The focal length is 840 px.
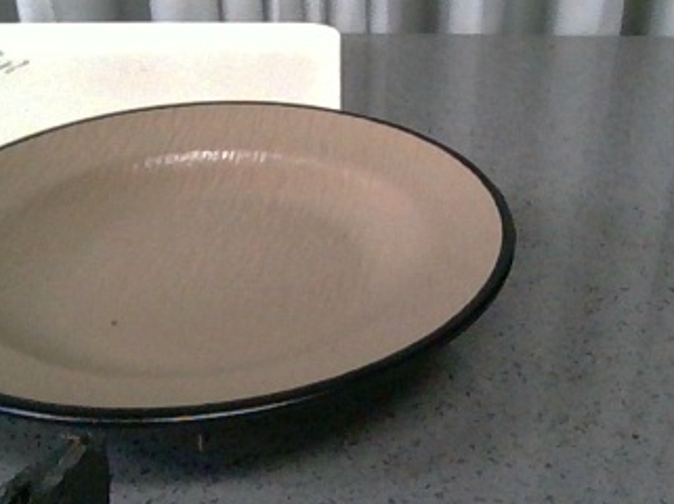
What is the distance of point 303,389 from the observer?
0.22 m

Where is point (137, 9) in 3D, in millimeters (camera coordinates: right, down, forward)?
(-173, -211, 736)

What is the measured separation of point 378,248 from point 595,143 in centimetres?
22.7

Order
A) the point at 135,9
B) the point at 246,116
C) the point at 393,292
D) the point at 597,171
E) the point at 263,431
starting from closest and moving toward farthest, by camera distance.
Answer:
the point at 263,431 → the point at 393,292 → the point at 246,116 → the point at 597,171 → the point at 135,9

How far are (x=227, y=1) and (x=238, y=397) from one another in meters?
0.55

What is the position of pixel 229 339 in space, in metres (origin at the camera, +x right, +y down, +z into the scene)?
(-0.038, 0.031, 0.301)

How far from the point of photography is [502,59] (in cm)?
65.7

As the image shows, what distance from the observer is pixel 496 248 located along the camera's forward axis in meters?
0.28

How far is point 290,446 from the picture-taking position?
0.27 m

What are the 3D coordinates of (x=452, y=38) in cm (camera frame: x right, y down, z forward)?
(9.7, -17.9, 70.4)

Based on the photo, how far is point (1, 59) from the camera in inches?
25.12

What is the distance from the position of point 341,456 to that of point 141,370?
75 millimetres

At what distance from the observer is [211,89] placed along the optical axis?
57.7 cm

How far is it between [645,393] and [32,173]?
0.26 meters

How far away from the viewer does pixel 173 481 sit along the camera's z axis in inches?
9.95

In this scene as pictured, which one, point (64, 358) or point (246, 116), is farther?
point (246, 116)

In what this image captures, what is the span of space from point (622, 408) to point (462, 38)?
48.2 cm

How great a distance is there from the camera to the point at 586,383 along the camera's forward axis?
295 mm

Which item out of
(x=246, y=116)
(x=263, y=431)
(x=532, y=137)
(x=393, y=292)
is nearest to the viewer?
(x=263, y=431)

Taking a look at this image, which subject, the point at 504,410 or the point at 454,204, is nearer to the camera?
the point at 504,410

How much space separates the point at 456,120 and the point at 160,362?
304 millimetres

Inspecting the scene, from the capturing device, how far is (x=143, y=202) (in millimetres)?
366
